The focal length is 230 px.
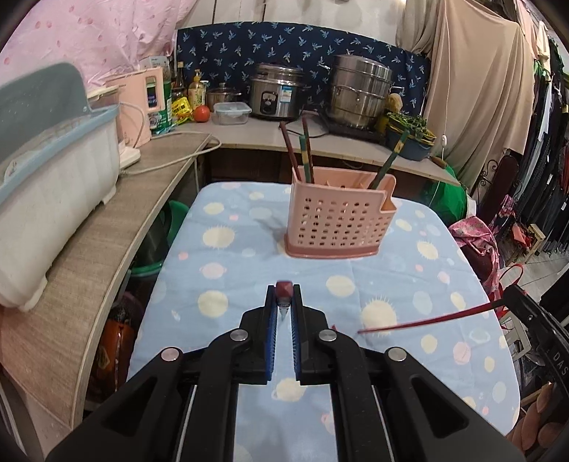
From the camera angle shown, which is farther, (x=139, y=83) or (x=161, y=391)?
(x=139, y=83)

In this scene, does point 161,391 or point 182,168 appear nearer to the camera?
point 161,391

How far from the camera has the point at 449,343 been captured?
27.1 cm

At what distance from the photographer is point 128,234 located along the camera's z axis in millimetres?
300

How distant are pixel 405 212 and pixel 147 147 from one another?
775 millimetres

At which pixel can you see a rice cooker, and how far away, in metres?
[276, 92], 0.825 metres

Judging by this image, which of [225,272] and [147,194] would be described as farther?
[147,194]

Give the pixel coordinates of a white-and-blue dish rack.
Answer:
(44, 156)

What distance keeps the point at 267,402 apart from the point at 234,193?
17.54 inches

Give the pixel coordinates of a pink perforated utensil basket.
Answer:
[338, 222]

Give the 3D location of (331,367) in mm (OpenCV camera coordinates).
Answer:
(16, 46, 64)

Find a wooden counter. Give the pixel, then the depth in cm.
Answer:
[111, 229], 30.0 cm

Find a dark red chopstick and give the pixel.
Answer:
(283, 290)

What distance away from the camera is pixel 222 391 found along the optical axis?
4.7 centimetres

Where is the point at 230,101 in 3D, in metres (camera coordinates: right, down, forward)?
(-0.268, -0.648, 0.972)

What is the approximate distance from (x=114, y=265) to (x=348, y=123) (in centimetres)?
95.5

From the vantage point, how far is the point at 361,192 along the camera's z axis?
31.3 centimetres

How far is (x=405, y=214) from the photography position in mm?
549

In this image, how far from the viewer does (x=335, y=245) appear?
38.5cm

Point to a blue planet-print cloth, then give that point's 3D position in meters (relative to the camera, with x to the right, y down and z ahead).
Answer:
[246,251], at (-0.068, 0.037, 0.394)

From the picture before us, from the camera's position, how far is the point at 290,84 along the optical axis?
0.82 metres

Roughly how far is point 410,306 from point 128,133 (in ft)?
2.71

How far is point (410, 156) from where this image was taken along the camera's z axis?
0.83 meters
